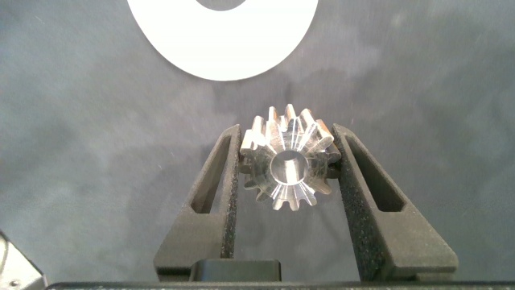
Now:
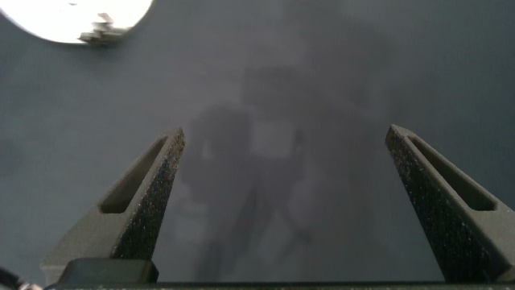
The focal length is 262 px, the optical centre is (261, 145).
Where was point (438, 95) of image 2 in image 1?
out of view
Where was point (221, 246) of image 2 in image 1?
out of view
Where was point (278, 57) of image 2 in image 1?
[420, 152]
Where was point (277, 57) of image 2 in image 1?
[419, 152]
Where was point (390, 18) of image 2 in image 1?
out of view
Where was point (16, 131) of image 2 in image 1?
[95, 144]
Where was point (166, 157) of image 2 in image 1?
on the gripper
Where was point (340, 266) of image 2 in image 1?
out of view
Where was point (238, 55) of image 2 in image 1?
[374, 136]
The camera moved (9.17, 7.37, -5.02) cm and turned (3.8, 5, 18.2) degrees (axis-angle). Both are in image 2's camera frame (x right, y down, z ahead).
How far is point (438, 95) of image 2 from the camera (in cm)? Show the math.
Match in image 1: out of view, so can't triangulate
Estimated depth: about 30.0 cm
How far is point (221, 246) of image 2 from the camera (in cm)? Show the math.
Match in image 1: out of view, so can't triangulate
Estimated depth: about 29.5 cm
